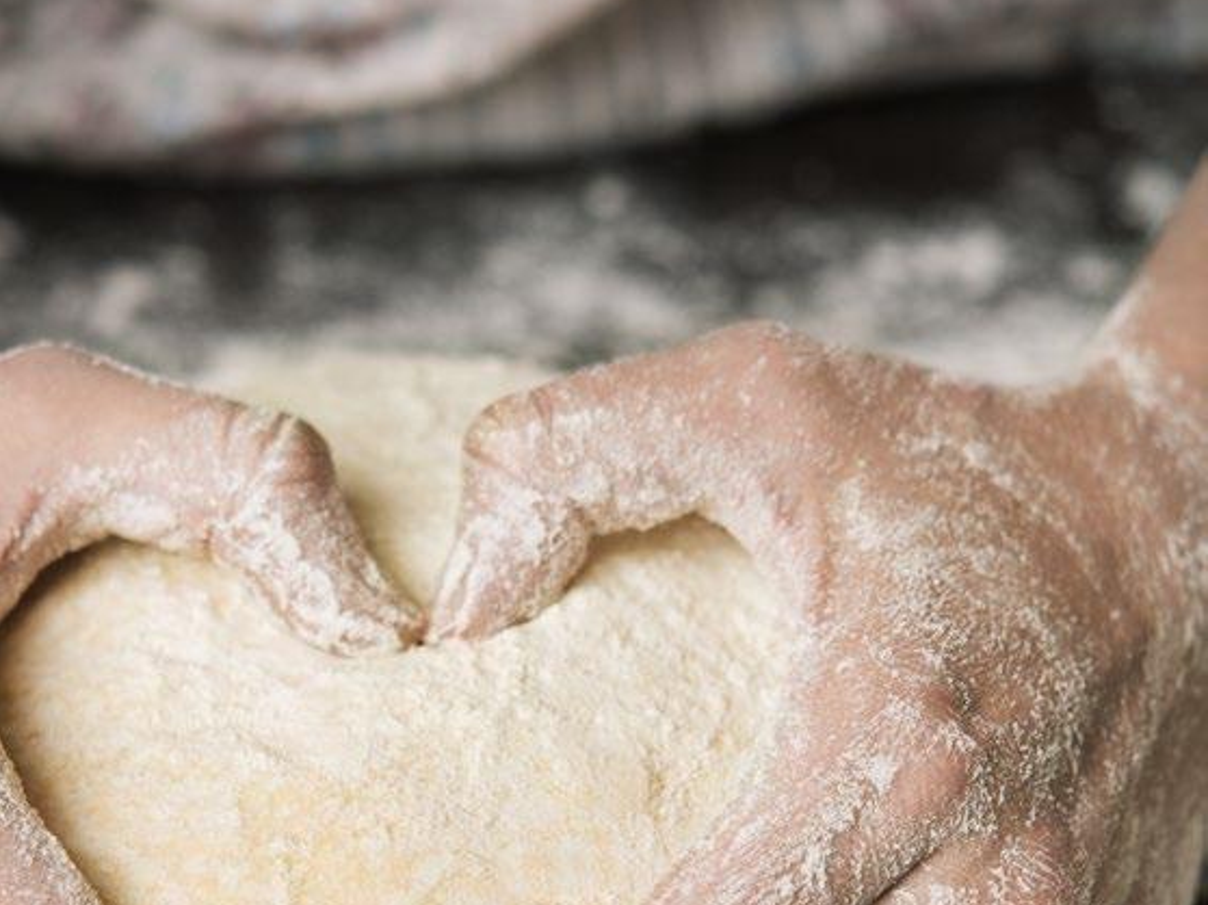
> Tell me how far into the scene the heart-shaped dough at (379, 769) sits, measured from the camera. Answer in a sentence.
It's about 37.1 cm away.
